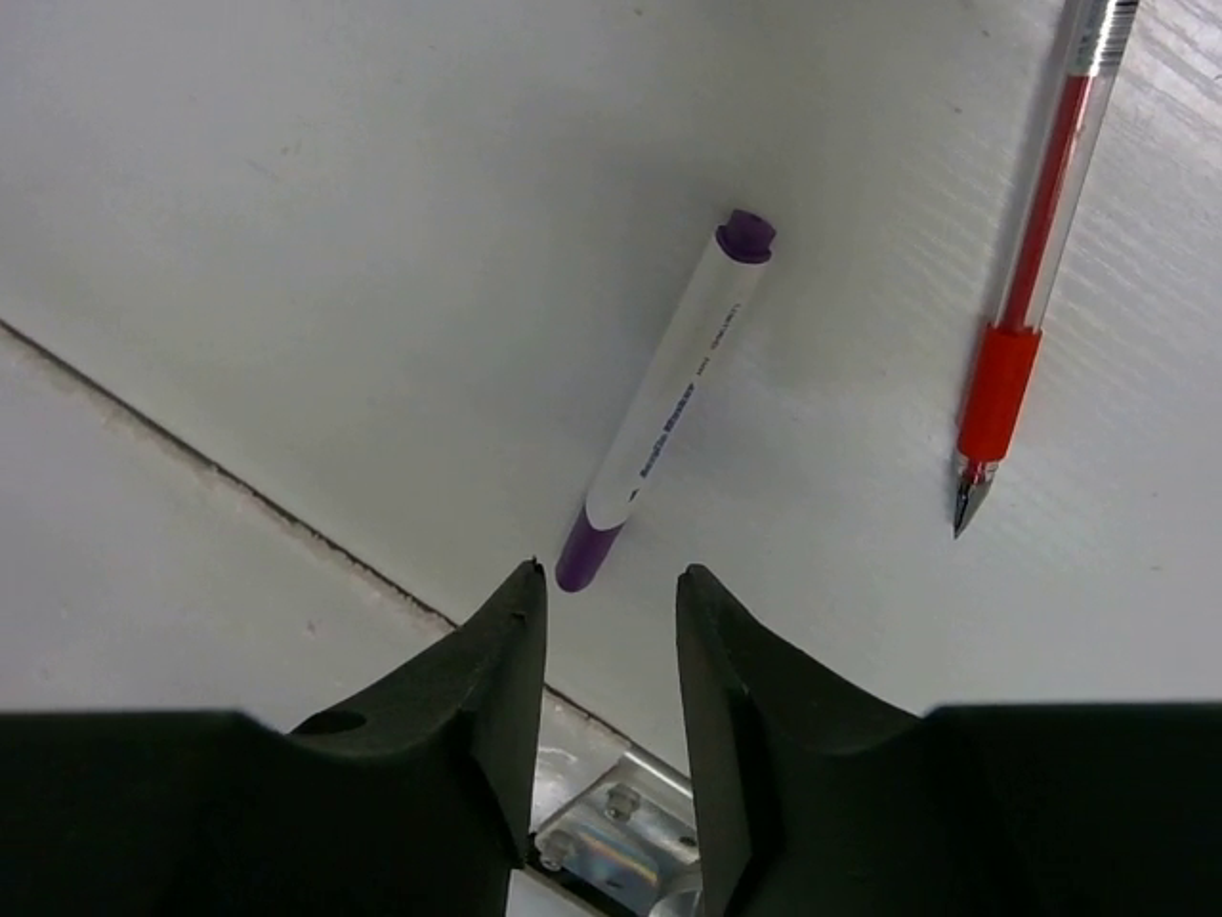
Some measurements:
Would you mind estimating how wide the purple pen at (x=663, y=396) is?
0.5 inches, roughly.
I need to know which of the red pen at (x=1033, y=287) and the purple pen at (x=663, y=396) is farther from the camera.
Looks like the purple pen.
